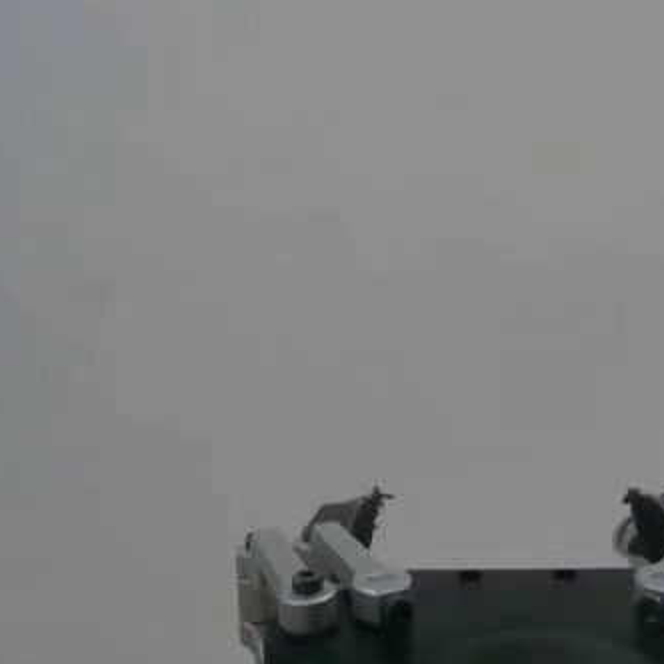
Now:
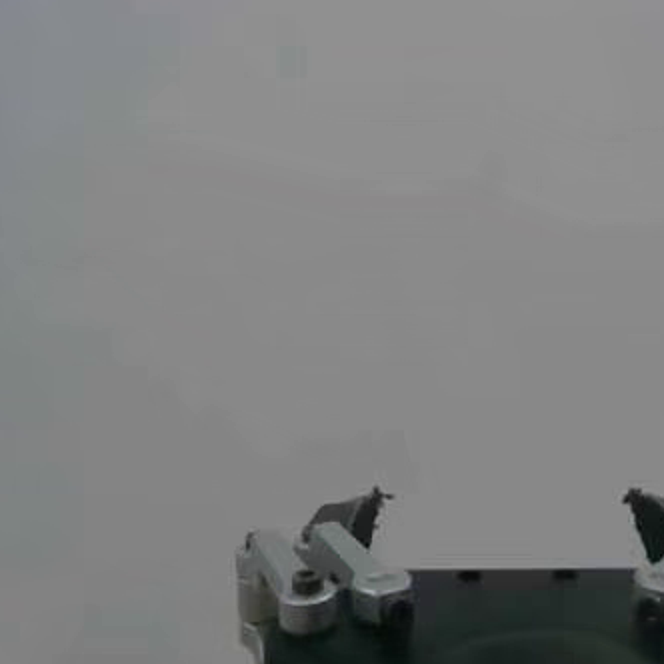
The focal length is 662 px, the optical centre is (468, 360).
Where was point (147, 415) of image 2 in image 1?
[95, 386]
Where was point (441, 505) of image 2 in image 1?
[395, 482]
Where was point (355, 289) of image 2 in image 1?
[313, 264]
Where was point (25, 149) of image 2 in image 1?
out of view
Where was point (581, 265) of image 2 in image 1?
[540, 248]
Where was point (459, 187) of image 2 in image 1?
[421, 165]
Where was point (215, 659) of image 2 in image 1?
[161, 634]
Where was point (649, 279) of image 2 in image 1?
[606, 264]
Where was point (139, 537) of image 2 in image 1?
[84, 510]
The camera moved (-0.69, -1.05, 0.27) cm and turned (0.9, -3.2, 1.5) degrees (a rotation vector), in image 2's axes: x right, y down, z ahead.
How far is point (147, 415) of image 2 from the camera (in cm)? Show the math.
Same point in image 1: (95, 386)
Lens distortion: small
Without the rotation = (95, 386) rotated by (-0.9, 3.2, -1.5) degrees = (143, 405)
Parallax in y = 405 - 415 = -10 px
Pixels from centre = 405 - 360 = 45 px
Depth = (focal length * move down - pixels from centre * move ahead) / parallax = (662 * (-1.05) - 45 * 0.27) / (-10) = (-695.1 - 12.15) / (-10) = -707.25 / (-10) = 70.7 cm
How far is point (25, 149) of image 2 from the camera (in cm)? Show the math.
Same point in image 1: out of view, so can't triangulate
Estimated depth ~ 72.8 cm
